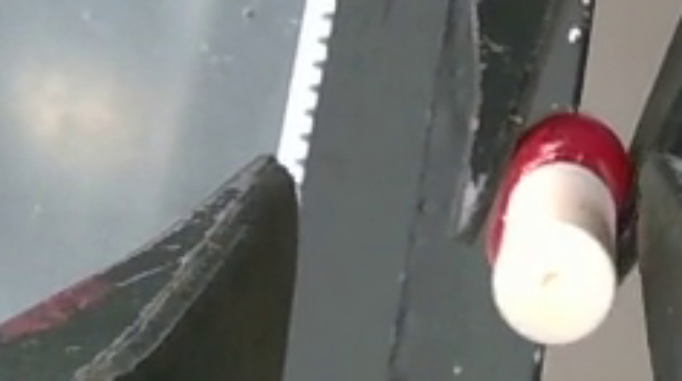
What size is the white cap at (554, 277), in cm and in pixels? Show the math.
Real size ≈ 1.5 cm
Opposite edges: (554, 220), (554, 344)
Size in the image = 344 - 220 = 124 px
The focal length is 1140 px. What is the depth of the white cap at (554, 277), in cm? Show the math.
Distance = focal length · real size / size in the image = 1140 · 1.5 / 124 = 13.8 cm
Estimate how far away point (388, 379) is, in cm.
46.7
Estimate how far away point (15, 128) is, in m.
0.54
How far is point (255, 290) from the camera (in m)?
0.12
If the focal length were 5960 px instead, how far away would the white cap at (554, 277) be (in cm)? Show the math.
Distance = focal length · real size / size in the image = 5960 · 1.5 / 124 = 72.1 cm
